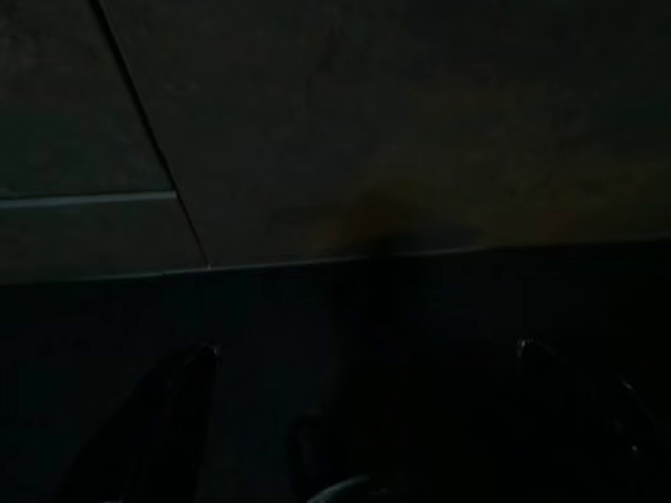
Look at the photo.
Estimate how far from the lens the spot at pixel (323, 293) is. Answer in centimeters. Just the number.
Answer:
68.6
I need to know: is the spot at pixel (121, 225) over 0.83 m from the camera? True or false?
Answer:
False
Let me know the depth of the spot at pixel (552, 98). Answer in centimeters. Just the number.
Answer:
30.0
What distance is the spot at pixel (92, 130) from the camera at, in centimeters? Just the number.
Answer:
28.9
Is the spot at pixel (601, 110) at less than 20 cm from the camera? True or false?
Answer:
False
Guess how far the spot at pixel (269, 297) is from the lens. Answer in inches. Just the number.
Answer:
26.6
